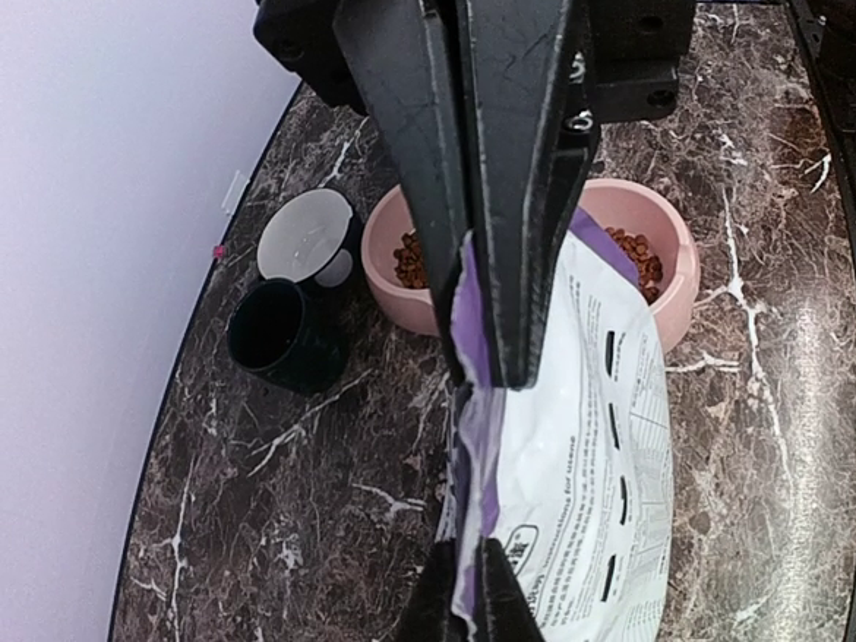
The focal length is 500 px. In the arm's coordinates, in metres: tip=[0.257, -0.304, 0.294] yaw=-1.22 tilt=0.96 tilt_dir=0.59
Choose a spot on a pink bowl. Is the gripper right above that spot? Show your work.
Pink bowl: pixel (407, 306)
Going straight down, the gripper lands at: (592, 542)
Error right in the picture ≈ -0.130 m
Error up in the picture ≈ 0.197 m
Picture right, in the arm's axes = (cos(yaw), sin(yaw)) = (cos(-1.22), sin(-1.22)) = (0.344, -0.939)
Picture up, in the arm's axes = (-sin(yaw), cos(yaw)) = (0.939, 0.344)
Move = error right × picture right + error up × picture up = -0.130 × (0.344, -0.939) + 0.197 × (0.939, 0.344) = (0.140, 0.190) m
Goal = tip + move = (0.257, -0.304) + (0.140, 0.190) = (0.397, -0.114) m
Distance to move = √(0.140² + 0.190²) = 0.236 m
Lined up (within 0.02 m)? 0.236 ≥ 0.02, so no
